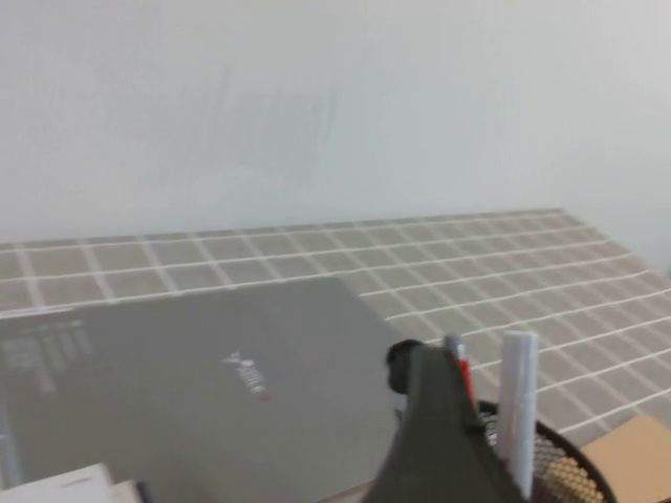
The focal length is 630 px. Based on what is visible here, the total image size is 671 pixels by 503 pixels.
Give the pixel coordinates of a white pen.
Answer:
(516, 405)

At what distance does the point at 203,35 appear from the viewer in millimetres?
523

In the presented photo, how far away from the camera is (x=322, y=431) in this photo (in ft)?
1.309

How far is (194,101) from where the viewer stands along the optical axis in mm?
549

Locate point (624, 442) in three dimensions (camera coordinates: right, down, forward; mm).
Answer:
(208, 129, 452)

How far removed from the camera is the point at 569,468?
275mm

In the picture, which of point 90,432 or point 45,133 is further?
point 45,133

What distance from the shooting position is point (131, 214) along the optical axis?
57.4cm

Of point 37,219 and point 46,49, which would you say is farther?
point 37,219

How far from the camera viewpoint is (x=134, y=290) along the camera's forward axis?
0.502 m

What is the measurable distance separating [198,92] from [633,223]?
31.21 inches

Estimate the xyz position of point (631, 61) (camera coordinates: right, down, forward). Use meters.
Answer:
(0.391, -0.258, 0.829)

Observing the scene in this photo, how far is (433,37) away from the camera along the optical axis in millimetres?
644

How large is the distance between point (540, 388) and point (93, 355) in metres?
0.329

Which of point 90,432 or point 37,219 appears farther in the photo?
point 37,219

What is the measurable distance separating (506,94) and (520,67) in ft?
0.107

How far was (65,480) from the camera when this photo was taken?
10.37 inches

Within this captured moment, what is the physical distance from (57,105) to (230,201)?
0.595ft
